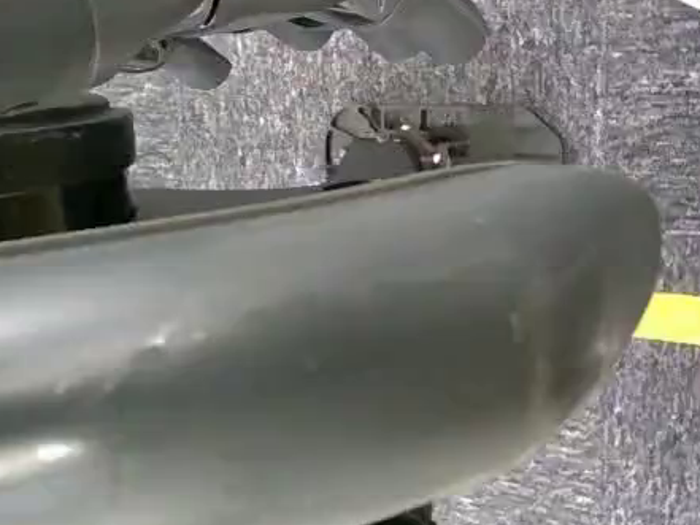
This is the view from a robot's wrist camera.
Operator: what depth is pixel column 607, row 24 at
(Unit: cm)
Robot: 60.9 centimetres
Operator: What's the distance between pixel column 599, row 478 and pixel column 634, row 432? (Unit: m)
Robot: 0.068 metres
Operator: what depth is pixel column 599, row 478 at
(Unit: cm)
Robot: 73.1 centimetres
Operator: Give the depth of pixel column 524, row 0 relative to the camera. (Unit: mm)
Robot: 635 millimetres
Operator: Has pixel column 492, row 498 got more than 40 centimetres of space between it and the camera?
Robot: yes
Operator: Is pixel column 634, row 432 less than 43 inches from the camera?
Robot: yes
